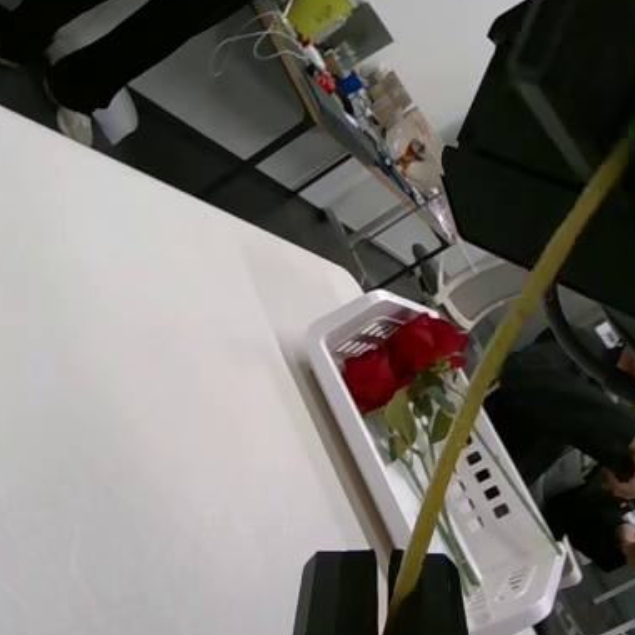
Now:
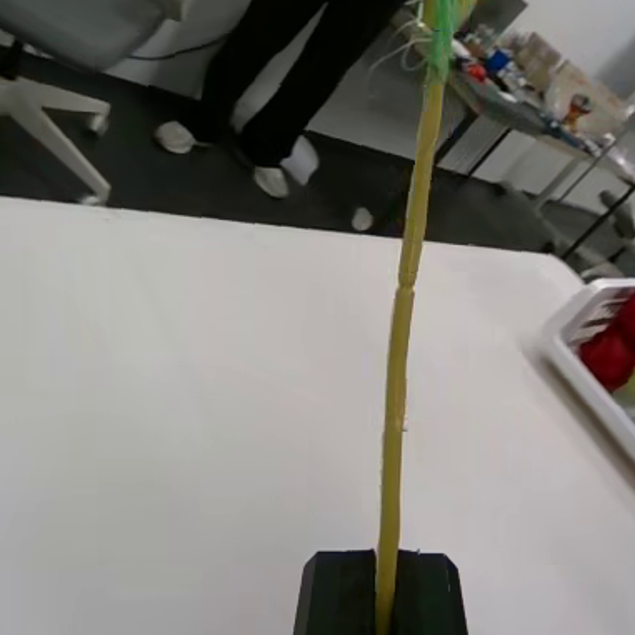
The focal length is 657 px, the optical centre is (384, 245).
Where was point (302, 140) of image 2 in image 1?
[124, 96]
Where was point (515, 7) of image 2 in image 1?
[381, 39]
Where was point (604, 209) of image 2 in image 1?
[412, 259]
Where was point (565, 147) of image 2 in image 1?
[393, 187]
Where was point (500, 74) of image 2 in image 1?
[350, 96]
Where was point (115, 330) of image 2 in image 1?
out of view
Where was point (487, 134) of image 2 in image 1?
[324, 155]
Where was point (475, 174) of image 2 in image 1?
[302, 193]
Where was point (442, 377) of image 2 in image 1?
[173, 346]
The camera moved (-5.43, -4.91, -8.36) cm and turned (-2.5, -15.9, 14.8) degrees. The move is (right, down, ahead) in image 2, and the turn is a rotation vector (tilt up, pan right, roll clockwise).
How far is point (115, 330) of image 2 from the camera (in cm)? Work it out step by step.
In image 1: out of view, so can't triangulate
Depth by eye ~ 43.4 cm
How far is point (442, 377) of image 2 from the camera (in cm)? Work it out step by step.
In image 1: (173, 346)
Lens distortion: small
Corrected for the turn = (173, 346) rotated by (2.5, 15.9, -14.8) degrees = (388, 339)
Disparity in x = 388 - 442 = -54 px
Pixels from centre = 388 - 384 = 4 px
Depth = (focal length * move right - pixels from centre * move ahead) / disparity = (657 * (-5.43) - 4 * (-8.36)) / (-54) = (-3567.51 - (-33.44)) / (-54) = -3534.07 / (-54) = 65.4 cm
